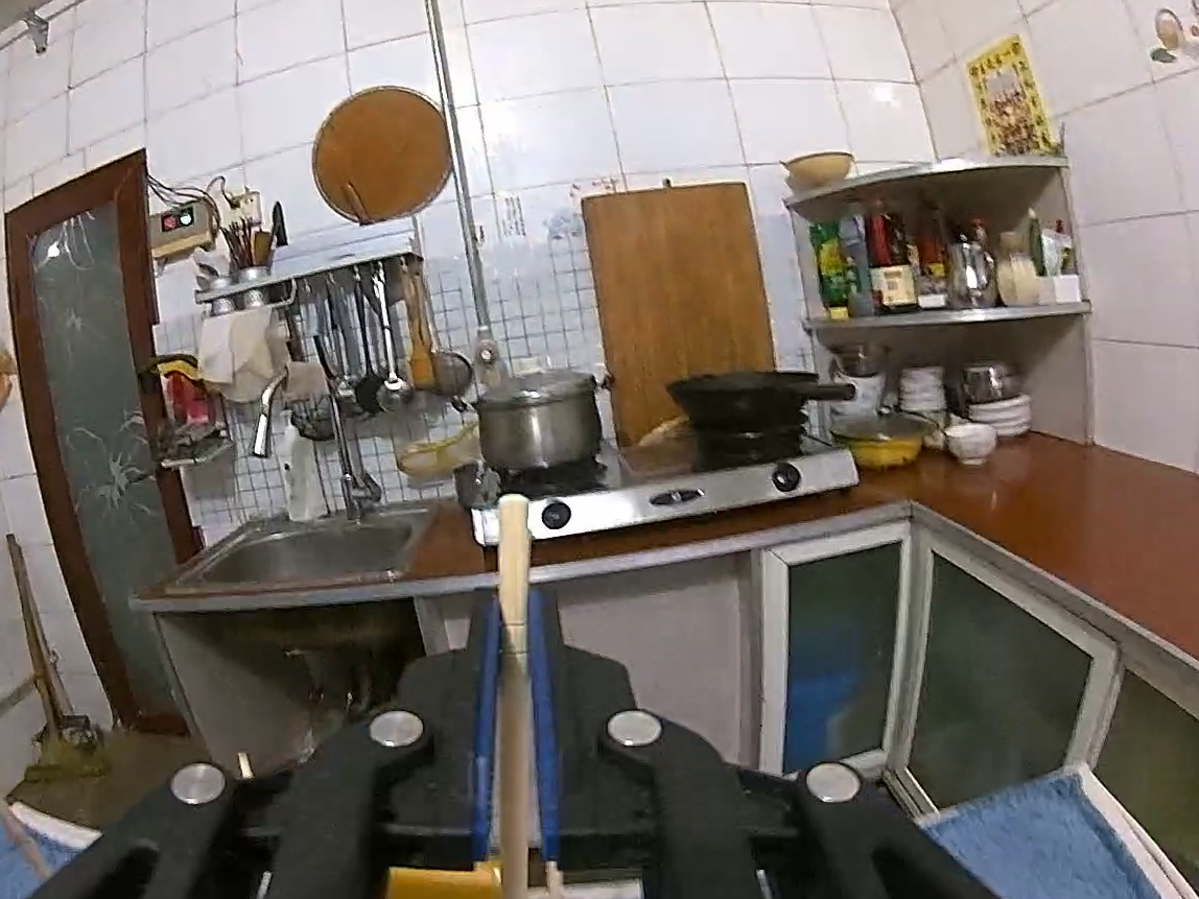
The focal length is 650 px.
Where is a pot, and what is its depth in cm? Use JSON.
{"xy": [539, 422], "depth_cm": 120.8}
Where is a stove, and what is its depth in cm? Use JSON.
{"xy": [678, 478], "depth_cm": 111.2}
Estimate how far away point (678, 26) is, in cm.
142.7
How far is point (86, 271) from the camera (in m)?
1.635
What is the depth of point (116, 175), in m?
1.568
